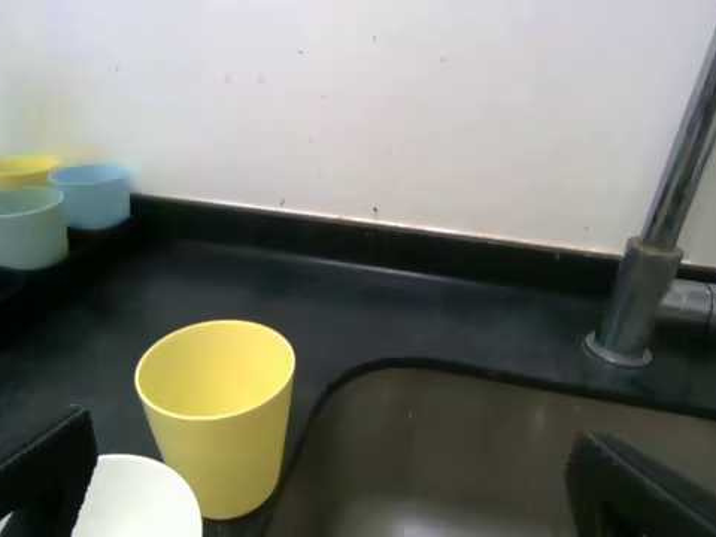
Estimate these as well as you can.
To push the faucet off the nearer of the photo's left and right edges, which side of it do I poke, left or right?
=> Left.
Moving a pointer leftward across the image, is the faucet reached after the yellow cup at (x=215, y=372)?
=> No.
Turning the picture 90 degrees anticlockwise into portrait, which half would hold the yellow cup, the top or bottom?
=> Bottom.
